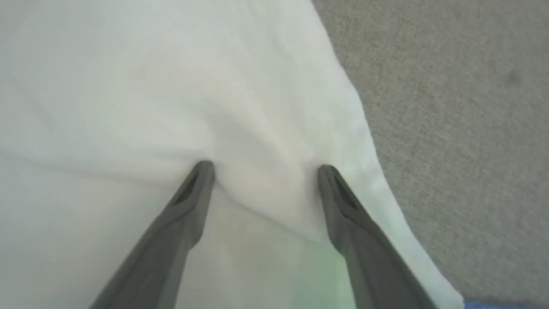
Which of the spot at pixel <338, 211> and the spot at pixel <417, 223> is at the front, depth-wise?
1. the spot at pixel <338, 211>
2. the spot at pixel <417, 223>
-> 1
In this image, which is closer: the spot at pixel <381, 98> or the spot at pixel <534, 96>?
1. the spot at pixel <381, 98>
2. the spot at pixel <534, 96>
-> 1
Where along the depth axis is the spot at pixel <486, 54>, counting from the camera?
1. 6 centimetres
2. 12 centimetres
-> 2
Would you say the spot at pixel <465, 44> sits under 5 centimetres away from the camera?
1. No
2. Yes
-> 1
